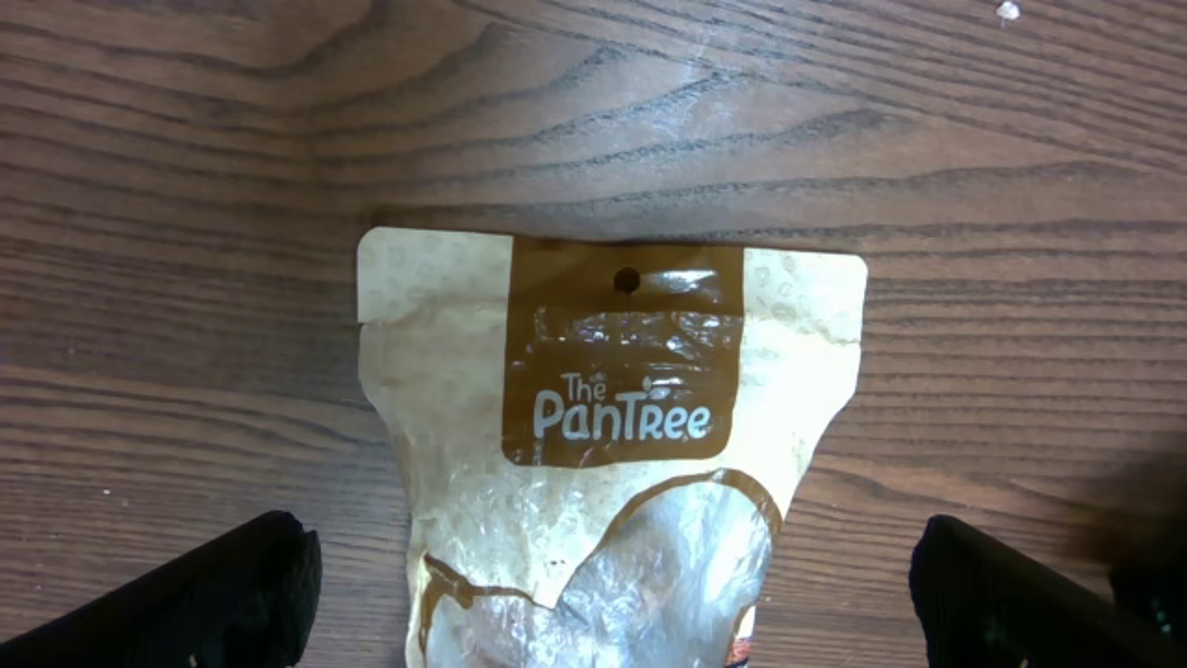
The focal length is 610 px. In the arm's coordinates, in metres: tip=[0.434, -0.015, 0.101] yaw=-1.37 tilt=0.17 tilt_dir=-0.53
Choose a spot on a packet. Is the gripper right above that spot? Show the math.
Packet: at (607, 383)
Where the gripper would land: (559, 364)
Gap right in the picture ≈ 0.013 m
Gap up in the picture ≈ -0.006 m
Picture right, in the arm's axes = (cos(yaw), sin(yaw)) = (cos(-1.37), sin(-1.37)) = (0.199, -0.980)
Picture up, in the arm's axes = (-sin(yaw), cos(yaw)) = (0.980, 0.199)
Move = gap right × picture right + gap up × picture up = 0.013 × (0.199, -0.980) + (-0.006) × (0.980, 0.199) = (-0.003, -0.014) m
New position = tip + move = (0.434, -0.015) + (-0.003, -0.014) = (0.431, -0.029) m
Distance to move = √((-0.003)² + (-0.014)²) = 0.014 m
Lined up (within 0.02 m)? 0.014 < 0.02, so yes
